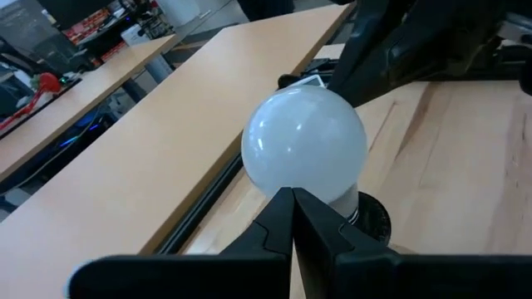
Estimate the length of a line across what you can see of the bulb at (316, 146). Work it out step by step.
Actual size: about 5.9 cm
Endpoints: (246, 125), (365, 161)
Apparent size = sqrt((365 - 246)^2 + (161 - 125)^2) = 124 px
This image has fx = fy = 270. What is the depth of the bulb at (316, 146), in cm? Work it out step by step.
Distance = focal length * actual size / apparent size = 270 * 5.9 / 124 = 12.8 cm
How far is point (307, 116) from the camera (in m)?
0.122
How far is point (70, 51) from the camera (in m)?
2.743
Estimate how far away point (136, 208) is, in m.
0.642
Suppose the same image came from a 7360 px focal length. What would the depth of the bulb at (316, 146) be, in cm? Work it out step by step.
Distance = focal length * actual size / apparent size = 7360 * 5.9 / 124 = 350.2 cm
